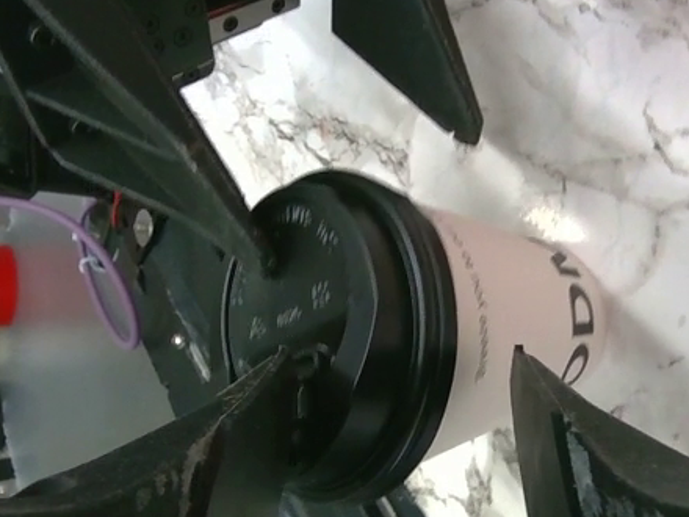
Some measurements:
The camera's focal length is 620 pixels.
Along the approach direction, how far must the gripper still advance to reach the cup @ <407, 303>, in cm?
Still 0.8 centimeters.
